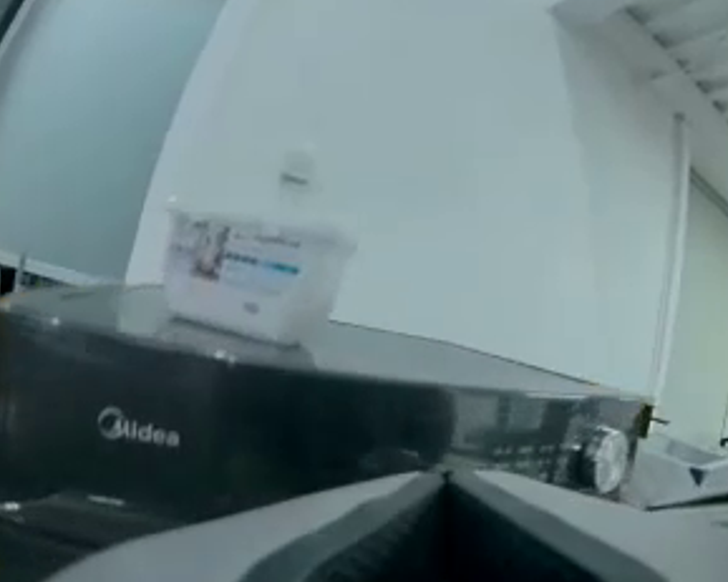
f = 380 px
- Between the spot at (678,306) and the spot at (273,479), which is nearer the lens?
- the spot at (273,479)
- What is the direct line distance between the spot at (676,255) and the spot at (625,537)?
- 7.5 feet
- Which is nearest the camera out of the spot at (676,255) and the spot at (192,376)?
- the spot at (192,376)
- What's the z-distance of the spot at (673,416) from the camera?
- 6.3 feet
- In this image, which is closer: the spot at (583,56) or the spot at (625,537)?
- the spot at (625,537)
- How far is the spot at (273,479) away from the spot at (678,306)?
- 8.6 feet
